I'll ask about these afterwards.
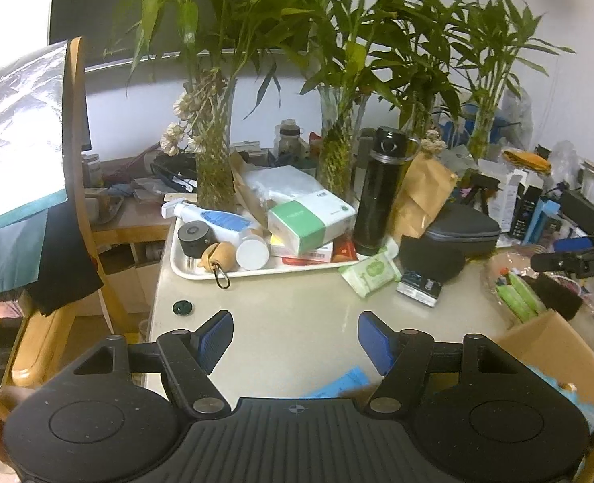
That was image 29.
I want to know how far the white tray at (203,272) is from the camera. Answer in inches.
18.7 inches
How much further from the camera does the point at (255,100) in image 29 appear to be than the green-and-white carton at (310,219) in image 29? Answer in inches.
19.2 inches
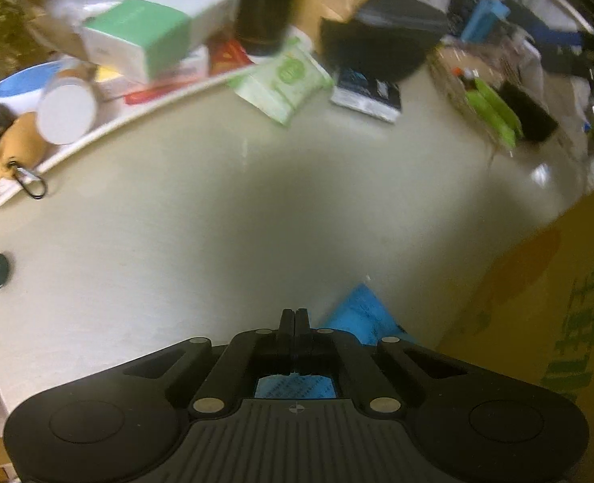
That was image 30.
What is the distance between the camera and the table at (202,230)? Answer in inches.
8.0 inches
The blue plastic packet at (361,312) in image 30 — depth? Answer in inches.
7.6 inches
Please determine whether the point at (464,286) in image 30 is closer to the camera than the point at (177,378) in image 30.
No
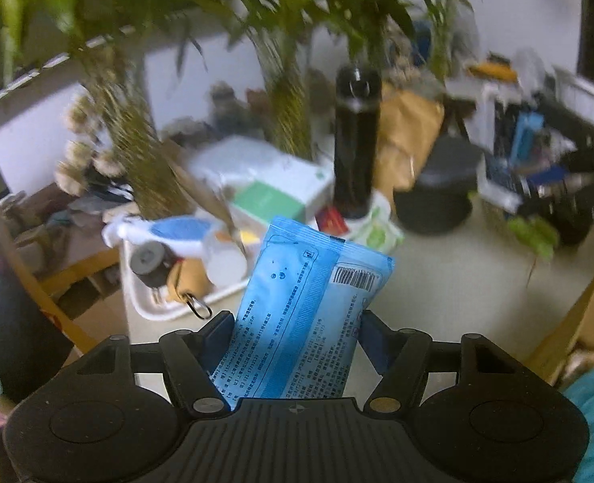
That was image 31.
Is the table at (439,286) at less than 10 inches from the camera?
No
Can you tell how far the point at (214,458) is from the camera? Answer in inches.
1.7 inches
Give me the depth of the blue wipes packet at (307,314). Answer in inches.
4.9 inches
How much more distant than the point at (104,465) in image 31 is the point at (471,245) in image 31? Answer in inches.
15.5 inches
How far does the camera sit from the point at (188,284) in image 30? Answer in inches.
7.3 inches
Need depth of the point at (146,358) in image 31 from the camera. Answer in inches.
3.2 inches
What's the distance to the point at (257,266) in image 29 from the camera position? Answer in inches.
18.8 inches
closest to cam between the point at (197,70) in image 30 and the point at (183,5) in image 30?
The point at (183,5) in image 30
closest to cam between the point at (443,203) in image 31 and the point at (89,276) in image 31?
The point at (443,203) in image 31
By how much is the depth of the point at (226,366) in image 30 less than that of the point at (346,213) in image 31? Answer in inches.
15.8 inches
